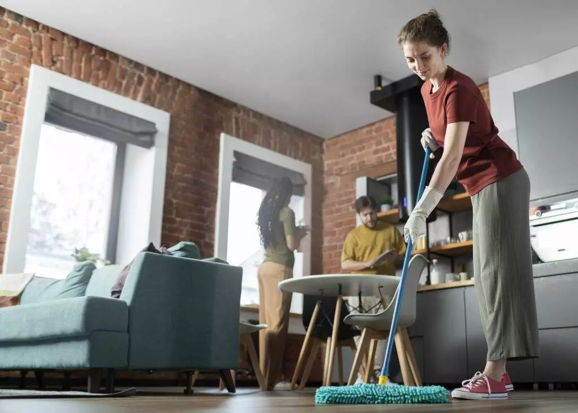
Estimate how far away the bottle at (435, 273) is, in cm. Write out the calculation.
Opposite edges: (434, 259), (435, 284)
Real size ≈ 20.9 cm
Size in pixels = sqrt((435 - 434)^2 + (284 - 259)^2) = 25 px
Focal length ≈ 590 px
Distance = focal length * real size / size in pixels = 590 * 20.9 / 25 = 493.2 cm
